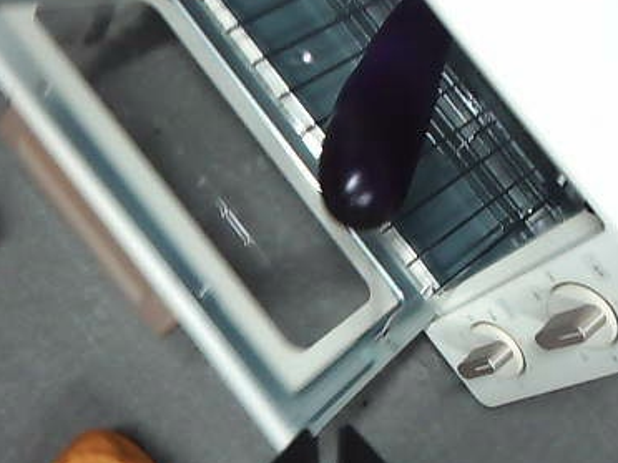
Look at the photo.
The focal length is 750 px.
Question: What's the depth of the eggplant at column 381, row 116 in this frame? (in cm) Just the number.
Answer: 38.6

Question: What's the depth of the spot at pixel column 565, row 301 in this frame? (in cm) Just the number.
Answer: 35.2

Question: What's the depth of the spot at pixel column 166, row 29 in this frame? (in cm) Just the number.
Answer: 51.1

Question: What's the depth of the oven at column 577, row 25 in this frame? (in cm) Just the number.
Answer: 34.0

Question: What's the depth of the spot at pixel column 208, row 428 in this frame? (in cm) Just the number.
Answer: 42.4

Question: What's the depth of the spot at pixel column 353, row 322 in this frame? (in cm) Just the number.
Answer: 42.7

